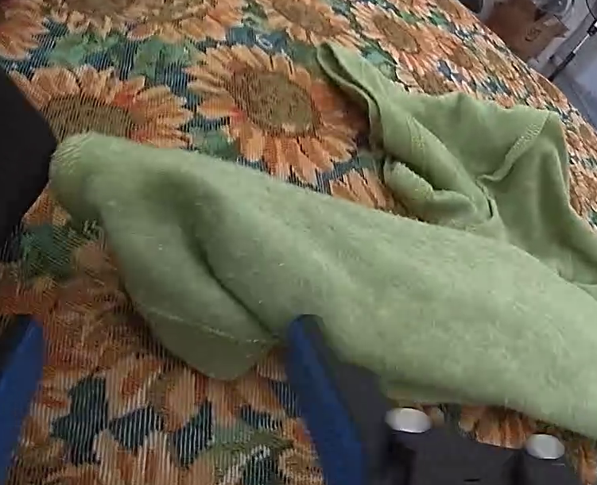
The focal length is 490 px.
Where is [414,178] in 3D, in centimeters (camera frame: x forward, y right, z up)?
(23.4, 5.7, 2.9)

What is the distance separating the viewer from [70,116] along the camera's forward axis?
180 mm

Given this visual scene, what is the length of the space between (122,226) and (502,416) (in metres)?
0.189

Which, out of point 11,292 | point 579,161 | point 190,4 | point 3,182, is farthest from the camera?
point 579,161

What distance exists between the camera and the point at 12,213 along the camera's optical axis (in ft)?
0.362

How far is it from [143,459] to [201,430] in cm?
2.0

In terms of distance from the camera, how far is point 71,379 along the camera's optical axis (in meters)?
0.132

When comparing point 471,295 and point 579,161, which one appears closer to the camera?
point 471,295

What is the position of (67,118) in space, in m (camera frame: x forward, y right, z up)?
(0.179, -0.092, 0.050)

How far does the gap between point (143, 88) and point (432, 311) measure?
0.147m

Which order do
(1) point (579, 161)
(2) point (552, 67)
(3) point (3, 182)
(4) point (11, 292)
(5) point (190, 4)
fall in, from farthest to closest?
(2) point (552, 67)
(1) point (579, 161)
(5) point (190, 4)
(4) point (11, 292)
(3) point (3, 182)

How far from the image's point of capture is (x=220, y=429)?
14.3 centimetres

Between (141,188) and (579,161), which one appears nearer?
(141,188)

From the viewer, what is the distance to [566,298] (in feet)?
0.640

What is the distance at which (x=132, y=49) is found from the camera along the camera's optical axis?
21.1 centimetres

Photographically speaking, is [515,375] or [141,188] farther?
[515,375]

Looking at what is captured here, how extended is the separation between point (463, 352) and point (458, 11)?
0.456 metres

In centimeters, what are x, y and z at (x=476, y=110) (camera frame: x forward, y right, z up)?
(27.7, 11.0, 7.4)

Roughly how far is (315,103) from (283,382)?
144 millimetres

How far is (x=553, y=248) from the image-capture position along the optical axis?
283 millimetres

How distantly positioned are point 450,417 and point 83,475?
0.476 feet

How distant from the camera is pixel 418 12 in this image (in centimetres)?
41.0

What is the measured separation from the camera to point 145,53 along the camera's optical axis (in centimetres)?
21.1
